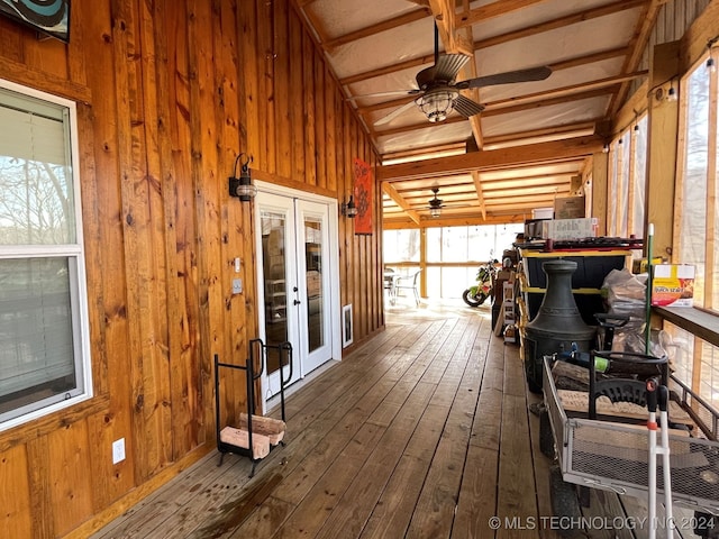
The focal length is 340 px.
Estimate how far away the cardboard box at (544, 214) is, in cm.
500.0
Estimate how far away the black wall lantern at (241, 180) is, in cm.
277.5
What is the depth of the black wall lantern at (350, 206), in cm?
479.5
